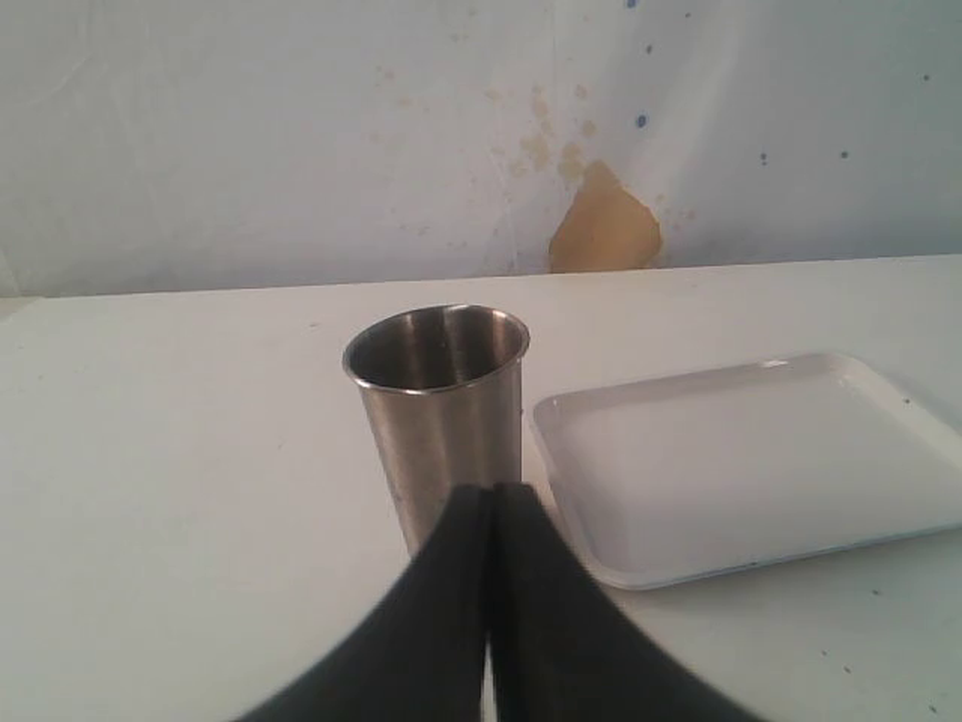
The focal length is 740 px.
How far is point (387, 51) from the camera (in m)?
0.652
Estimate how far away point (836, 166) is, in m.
0.681
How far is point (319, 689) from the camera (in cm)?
6.4
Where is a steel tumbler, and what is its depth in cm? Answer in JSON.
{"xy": [439, 408], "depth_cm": 30.4}
